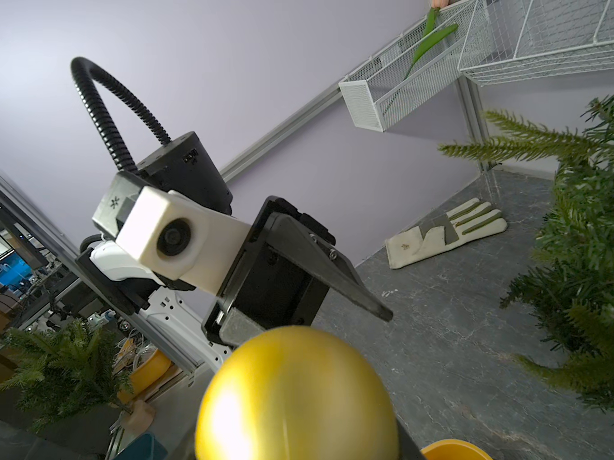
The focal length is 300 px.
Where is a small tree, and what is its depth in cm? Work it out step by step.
Pixel: (67, 378)
Edge pixels: (38, 331), (58, 420)
Span in pixels = √((58 - 38)² + (420 - 331)²) = 91 px
Real span ≈ 20.0 cm
Depth = focal length · real span / span in pixels = 300 · 20.0 / 91 = 65.9 cm
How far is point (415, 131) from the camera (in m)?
0.779
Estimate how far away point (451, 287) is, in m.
0.609
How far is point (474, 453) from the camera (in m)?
0.352
